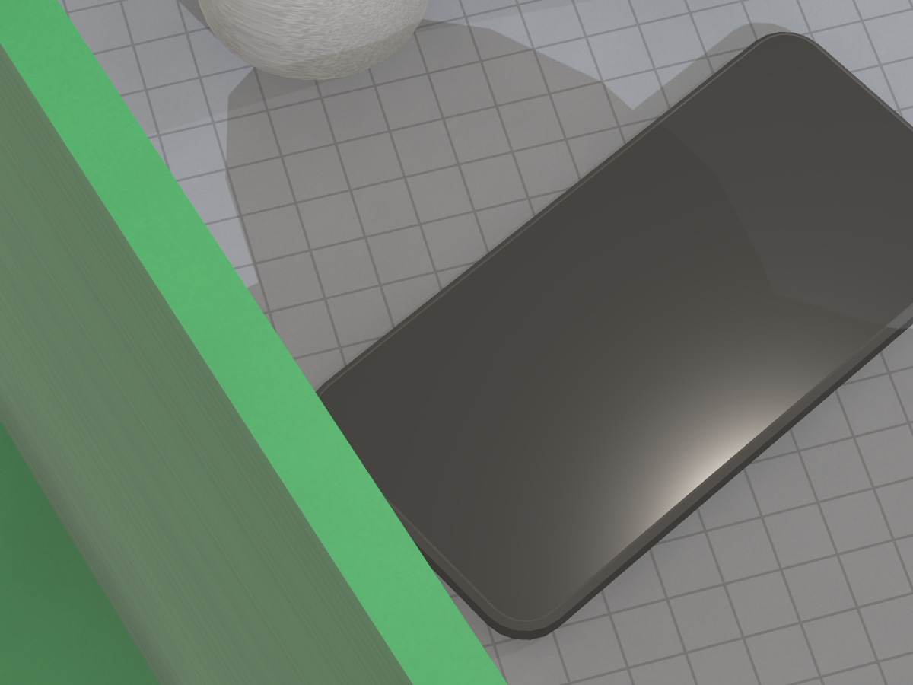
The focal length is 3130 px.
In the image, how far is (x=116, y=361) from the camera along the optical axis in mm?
529

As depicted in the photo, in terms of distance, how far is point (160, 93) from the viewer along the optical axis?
0.743m

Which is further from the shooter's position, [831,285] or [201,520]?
[831,285]

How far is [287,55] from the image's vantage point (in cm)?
73.5

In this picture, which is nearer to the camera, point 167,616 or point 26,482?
point 167,616

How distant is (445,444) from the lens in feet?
2.272

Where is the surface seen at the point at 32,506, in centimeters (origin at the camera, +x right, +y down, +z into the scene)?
(-9.3, 3.6, 68.9)

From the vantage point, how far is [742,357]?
2.310ft

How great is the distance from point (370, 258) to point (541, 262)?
0.132 feet

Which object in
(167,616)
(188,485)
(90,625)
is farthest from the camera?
(90,625)

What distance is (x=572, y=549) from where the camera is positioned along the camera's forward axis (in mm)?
681

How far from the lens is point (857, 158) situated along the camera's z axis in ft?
2.393

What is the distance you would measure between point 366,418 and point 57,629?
82mm

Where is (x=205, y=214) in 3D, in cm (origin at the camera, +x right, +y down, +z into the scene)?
(-5.8, -3.0, 72.8)

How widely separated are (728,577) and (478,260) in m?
0.096

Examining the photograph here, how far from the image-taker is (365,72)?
29.42 inches

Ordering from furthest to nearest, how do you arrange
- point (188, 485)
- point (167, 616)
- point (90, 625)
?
point (90, 625) → point (167, 616) → point (188, 485)

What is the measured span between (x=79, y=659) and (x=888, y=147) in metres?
0.222

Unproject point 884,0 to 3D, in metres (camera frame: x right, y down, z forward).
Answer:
(0.104, -0.083, 0.760)

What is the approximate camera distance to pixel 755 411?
698 mm

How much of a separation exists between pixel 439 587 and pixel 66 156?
93 mm

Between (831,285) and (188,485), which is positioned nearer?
(188,485)

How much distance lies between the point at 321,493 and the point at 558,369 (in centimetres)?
25.3
